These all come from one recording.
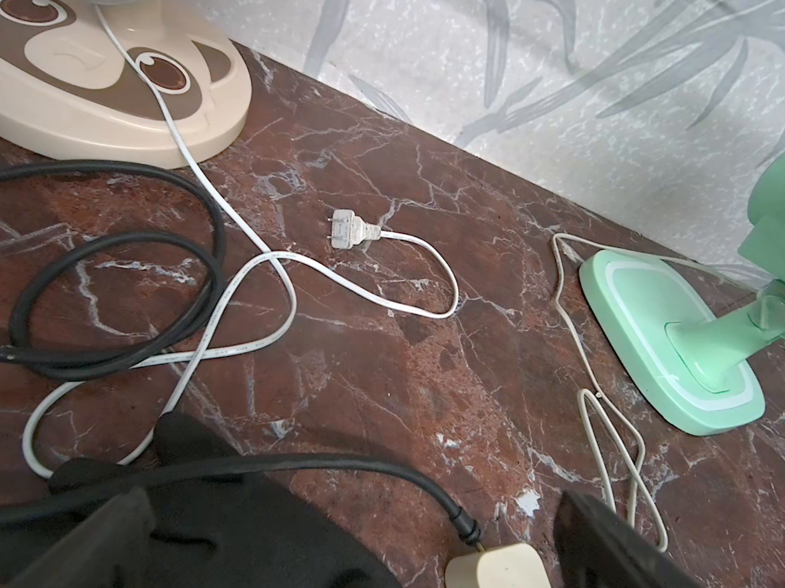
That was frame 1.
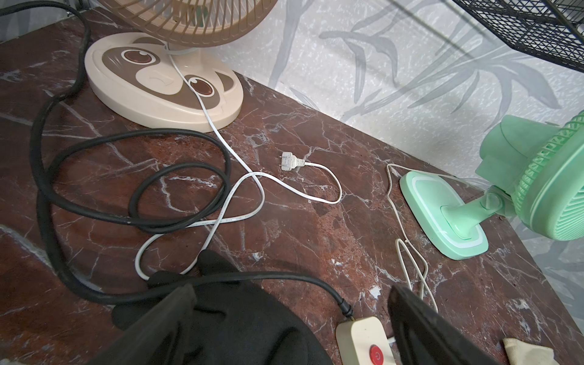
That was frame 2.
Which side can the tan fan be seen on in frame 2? Left
